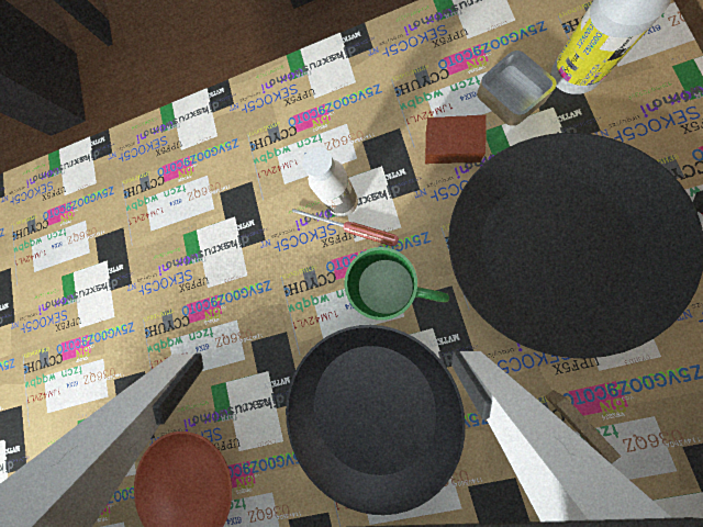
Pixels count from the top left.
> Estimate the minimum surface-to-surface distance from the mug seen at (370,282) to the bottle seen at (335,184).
About 7.2 cm
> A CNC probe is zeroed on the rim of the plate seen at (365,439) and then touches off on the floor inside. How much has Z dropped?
About 2.3 cm
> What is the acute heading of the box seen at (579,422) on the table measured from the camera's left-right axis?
About 50 deg
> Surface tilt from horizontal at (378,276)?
About 0 deg
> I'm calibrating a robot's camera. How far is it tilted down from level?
About 78 deg
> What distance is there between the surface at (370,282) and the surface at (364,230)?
About 6.9 cm
